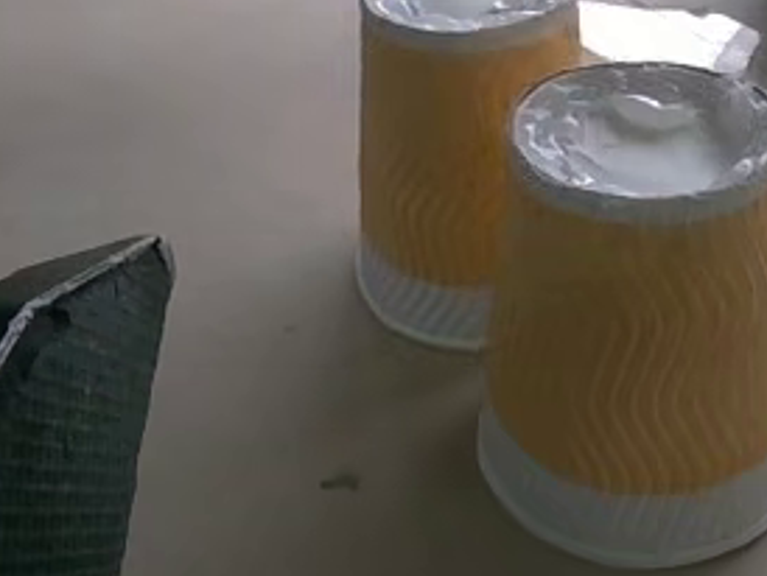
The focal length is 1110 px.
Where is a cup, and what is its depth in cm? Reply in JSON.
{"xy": [636, 440], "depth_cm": 21.1}
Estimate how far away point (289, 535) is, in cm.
23.5
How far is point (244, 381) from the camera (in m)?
0.275
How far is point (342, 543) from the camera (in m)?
0.232
